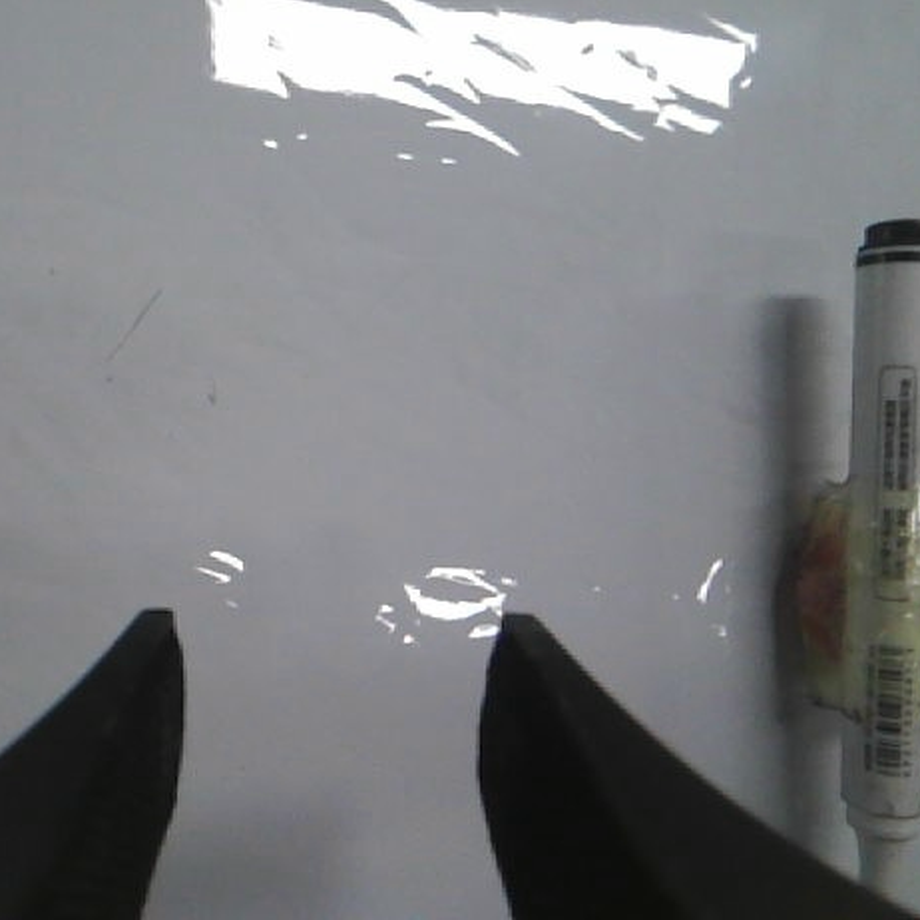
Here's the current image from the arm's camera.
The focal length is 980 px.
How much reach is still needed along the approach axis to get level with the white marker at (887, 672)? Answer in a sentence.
The forward offset of the white marker at (887, 672) from the gripper's fingertips along the gripper's axis is 6.2 cm.

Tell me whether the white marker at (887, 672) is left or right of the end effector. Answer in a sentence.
To grasp the white marker at (887, 672), the jaws have to slide right.

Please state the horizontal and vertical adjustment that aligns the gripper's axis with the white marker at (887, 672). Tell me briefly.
It's 10.6 cm to the right and 4.4 cm down.

